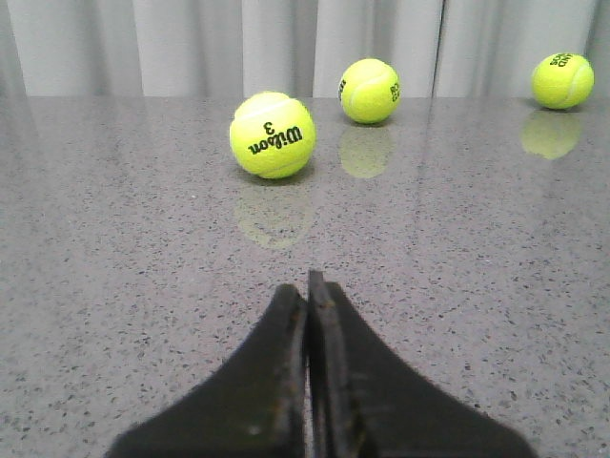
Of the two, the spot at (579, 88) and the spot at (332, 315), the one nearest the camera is the spot at (332, 315).
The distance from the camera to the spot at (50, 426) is 18.0 cm.
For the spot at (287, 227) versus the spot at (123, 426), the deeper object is the spot at (287, 227).
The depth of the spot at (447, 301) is 24.7 cm.
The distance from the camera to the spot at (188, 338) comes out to 22.3 cm.
